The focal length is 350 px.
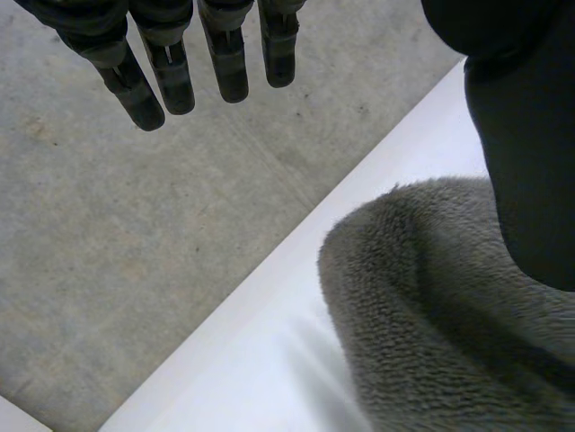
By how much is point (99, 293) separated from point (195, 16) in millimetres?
493

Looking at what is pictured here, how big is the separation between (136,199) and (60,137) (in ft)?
0.47

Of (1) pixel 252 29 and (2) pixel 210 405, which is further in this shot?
(1) pixel 252 29

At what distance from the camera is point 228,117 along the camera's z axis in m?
0.62

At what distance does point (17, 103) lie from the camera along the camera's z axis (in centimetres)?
52.6

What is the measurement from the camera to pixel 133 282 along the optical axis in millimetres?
590

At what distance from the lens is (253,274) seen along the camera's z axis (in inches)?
25.11

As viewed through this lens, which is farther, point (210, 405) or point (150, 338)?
point (150, 338)

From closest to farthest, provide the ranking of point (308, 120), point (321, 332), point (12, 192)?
1. point (321, 332)
2. point (12, 192)
3. point (308, 120)

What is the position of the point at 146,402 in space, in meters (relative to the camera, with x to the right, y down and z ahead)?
(-0.210, 0.272, 0.519)

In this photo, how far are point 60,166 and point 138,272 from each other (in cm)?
20.6

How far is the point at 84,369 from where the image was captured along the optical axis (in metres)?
0.57

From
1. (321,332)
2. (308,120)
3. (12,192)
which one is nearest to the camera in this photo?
(321,332)

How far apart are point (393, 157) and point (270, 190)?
0.734ft

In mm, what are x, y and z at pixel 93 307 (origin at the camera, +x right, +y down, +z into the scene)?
(-318, 145, 574)

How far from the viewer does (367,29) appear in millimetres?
700

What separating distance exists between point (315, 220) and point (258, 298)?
177mm

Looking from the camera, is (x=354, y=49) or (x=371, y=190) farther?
(x=354, y=49)

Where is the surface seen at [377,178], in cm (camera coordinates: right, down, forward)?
(14.0, -6.3, 55.2)

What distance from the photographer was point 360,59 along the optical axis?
698 mm

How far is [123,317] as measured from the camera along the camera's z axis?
588 millimetres

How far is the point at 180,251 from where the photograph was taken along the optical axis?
0.61 m

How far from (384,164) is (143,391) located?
21.28 inches
